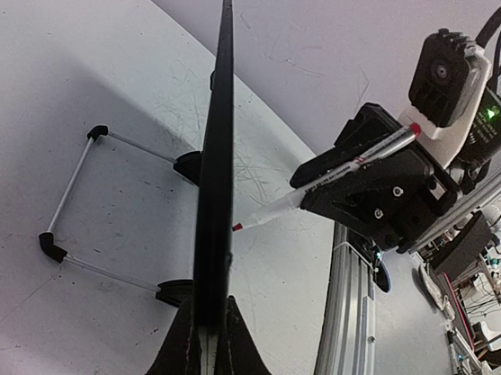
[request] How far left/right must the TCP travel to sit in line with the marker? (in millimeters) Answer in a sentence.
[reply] The left/right gap between the gripper fingers and the marker measures 121mm to the right.
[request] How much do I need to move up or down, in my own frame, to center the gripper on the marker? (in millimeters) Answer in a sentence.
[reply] In the gripper's frame, the marker sits relative to its pointing line, up or down, at 28mm up.
